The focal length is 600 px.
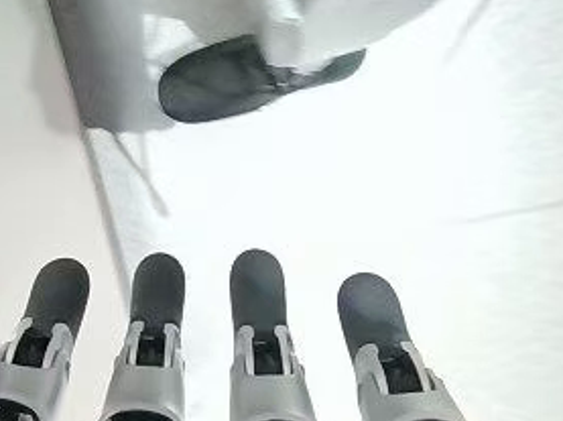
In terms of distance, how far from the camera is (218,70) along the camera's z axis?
0.498m

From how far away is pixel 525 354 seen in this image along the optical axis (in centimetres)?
56.9

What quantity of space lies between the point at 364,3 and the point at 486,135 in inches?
10.65

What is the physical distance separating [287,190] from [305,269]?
73 millimetres

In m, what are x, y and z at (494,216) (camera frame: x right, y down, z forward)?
(0.174, 0.008, 0.555)

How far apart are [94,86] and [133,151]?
0.214ft

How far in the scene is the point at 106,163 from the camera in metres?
0.533

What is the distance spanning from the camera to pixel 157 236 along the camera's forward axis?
543 millimetres

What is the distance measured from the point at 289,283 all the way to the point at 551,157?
0.231 meters

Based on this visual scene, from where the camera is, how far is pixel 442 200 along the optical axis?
551 mm

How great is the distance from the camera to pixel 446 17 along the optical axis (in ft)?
1.751

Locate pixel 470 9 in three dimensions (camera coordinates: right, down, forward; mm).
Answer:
(142, -154, 534)

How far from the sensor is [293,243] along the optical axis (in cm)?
55.1

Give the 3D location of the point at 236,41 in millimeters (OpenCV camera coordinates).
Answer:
(-38, -135, 510)

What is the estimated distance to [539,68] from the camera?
54.1 cm

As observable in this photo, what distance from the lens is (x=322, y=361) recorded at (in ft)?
1.849

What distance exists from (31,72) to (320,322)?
32.7 centimetres

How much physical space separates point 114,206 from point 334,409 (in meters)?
0.279
